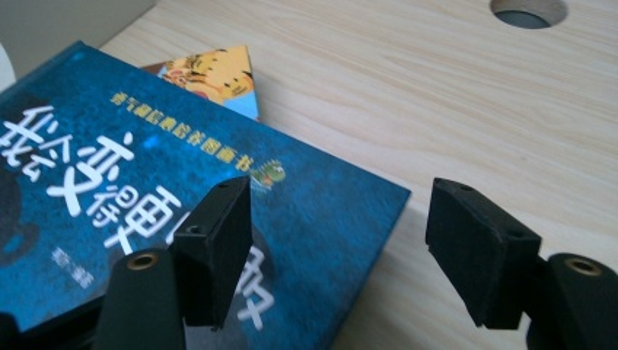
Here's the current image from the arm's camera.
Is the blue cover seen at (133,181) or the spot at pixel (330,48) the nearer one?
[A] the spot at pixel (330,48) [B] the blue cover seen at (133,181)
[B]
I wonder if the spot at pixel (363,334) is further away from the camera than the spot at pixel (350,64).
[A] No [B] Yes
[A]
does the camera sit more than 30 centimetres from the spot at pixel (51,99)
[A] No [B] Yes
[A]
Estimate how far from the lens the spot at pixel (70,293) is.
[A] 19.0 centimetres [B] 9.6 centimetres
[B]
Could you estimate how far the spot at pixel (168,56) is from the camera?
[A] 50.2 centimetres [B] 23.8 centimetres [C] 105.7 centimetres [D] 222.5 centimetres
[B]
Could you estimate how far the spot at pixel (130,21) is from the camera?
[A] 55.3 centimetres [B] 26.6 centimetres
[B]
What distance separates the spot at pixel (168,56) from the spot at pixel (350,64)?
[A] 13.8 centimetres [B] 7.4 centimetres [C] 25.5 centimetres
[A]
